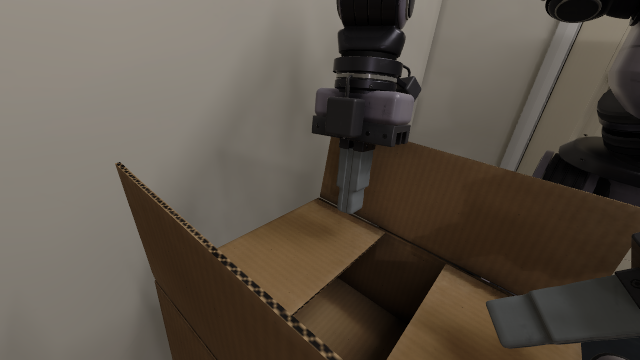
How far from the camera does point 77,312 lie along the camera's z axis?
0.441m

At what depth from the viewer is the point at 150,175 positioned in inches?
17.86

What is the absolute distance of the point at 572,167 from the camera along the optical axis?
623mm

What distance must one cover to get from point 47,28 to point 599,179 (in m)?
0.989

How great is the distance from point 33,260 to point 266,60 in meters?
0.488

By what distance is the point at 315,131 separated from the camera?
301mm

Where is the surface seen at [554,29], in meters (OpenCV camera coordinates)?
(0.778, -0.500, 0.899)

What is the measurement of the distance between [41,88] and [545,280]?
593 mm

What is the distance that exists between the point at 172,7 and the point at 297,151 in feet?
1.319

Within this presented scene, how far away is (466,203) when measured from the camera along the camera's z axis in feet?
0.973

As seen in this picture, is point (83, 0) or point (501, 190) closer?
point (501, 190)

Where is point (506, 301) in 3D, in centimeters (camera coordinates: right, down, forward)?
(12.9, 8.4, 18.7)

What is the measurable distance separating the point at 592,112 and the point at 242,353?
4.131 ft

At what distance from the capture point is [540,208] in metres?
0.257

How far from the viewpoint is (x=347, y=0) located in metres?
0.243

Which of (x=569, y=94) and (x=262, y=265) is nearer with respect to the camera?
(x=262, y=265)

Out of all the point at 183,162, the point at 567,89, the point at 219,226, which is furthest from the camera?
the point at 567,89

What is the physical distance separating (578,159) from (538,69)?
0.544 meters

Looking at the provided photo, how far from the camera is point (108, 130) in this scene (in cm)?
38.8

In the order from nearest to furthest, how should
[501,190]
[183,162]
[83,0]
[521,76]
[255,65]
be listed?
[501,190]
[83,0]
[183,162]
[255,65]
[521,76]

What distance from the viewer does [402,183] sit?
1.113 feet

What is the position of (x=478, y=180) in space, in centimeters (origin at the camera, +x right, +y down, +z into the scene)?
(16.7, 0.1, 28.5)
